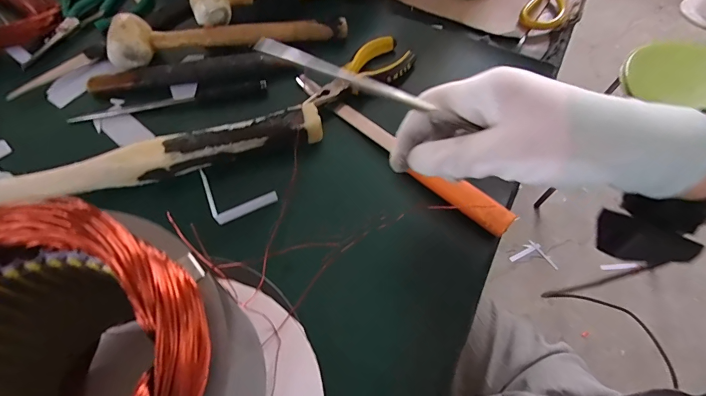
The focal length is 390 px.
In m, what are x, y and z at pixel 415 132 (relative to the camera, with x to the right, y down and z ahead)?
(0.039, -0.042, 0.247)

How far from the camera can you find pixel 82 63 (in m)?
0.451

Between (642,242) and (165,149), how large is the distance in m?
0.376

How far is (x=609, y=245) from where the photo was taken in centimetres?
25.3

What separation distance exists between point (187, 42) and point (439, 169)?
362 mm

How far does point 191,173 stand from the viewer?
37.0 centimetres

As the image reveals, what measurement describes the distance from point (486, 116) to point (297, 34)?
12.24 inches

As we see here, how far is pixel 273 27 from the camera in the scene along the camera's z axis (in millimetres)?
455

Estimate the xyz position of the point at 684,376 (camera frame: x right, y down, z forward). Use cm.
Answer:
(90.9, 49.2, 107.2)

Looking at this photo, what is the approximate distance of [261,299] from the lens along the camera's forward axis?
0.304 metres

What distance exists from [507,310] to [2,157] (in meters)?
1.096

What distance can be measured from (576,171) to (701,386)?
1.302m

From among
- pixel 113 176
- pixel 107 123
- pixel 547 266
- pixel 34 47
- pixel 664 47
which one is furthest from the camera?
pixel 547 266

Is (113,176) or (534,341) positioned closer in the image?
(113,176)

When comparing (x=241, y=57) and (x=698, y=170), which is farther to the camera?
(x=241, y=57)

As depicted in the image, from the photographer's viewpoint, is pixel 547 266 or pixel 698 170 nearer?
pixel 698 170

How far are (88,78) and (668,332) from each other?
1.445 meters

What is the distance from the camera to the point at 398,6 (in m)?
0.531

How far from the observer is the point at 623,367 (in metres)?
1.022

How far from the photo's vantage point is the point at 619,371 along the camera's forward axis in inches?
40.33

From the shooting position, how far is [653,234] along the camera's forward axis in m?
0.243

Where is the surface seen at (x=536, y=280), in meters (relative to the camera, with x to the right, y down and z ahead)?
(0.532, 0.240, 1.136)

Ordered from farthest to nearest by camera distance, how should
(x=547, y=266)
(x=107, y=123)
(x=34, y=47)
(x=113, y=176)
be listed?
(x=547, y=266), (x=34, y=47), (x=107, y=123), (x=113, y=176)
